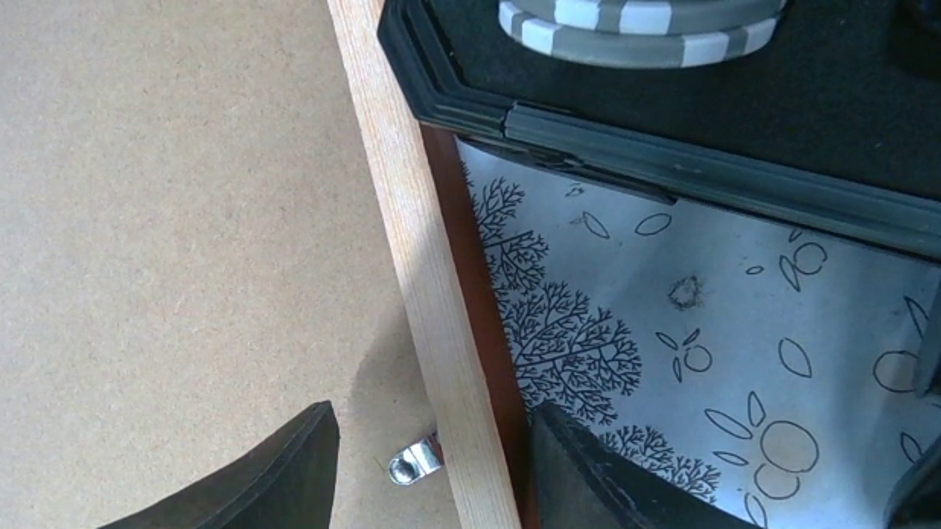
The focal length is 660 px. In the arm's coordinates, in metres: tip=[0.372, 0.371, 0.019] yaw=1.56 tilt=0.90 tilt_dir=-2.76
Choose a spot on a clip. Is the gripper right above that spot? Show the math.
Clip: at (416, 459)
Going straight down, the gripper lands at: (432, 417)
Error right in the picture ≈ -0.006 m
Error up in the picture ≈ -0.011 m
Picture right, in the arm's axes = (cos(yaw), sin(yaw)) = (cos(1.56), sin(1.56)) = (0.011, 1.000)
Picture up, in the arm's axes = (-sin(yaw), cos(yaw)) = (-1.000, 0.011)
Move = error right × picture right + error up × picture up = -0.006 × (0.011, 1.000) + (-0.011) × (-1.000, 0.011) = (0.011, -0.006) m
New position = tip + move = (0.372, 0.371) + (0.011, -0.006) = (0.383, 0.365) m
Length of the move = √(0.011² + (-0.006)²) = 0.013 m
Lined up (within 0.02 m)? 0.013 < 0.02, so yes
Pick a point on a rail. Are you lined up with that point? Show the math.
Rail: at (416, 253)
Going straight down, the gripper lands at: (432, 417)
Error right in the picture ≈ 0.000 m
Error up in the picture ≈ 0.036 m
Picture right, in the arm's axes = (cos(yaw), sin(yaw)) = (cos(1.56), sin(1.56)) = (0.011, 1.000)
Picture up, in the arm's axes = (-sin(yaw), cos(yaw)) = (-1.000, 0.011)
Move = error right × picture right + error up × picture up = 0.000 × (0.011, 1.000) + 0.036 × (-1.000, 0.011) = (-0.036, 0.000) m
New position = tip + move = (0.372, 0.371) + (-0.036, 0.000) = (0.336, 0.371) m
Length of the move = √((-0.036)² + 0.000²) = 0.036 m
Lined up (within 0.02 m)? 0.036 ≥ 0.02, so no
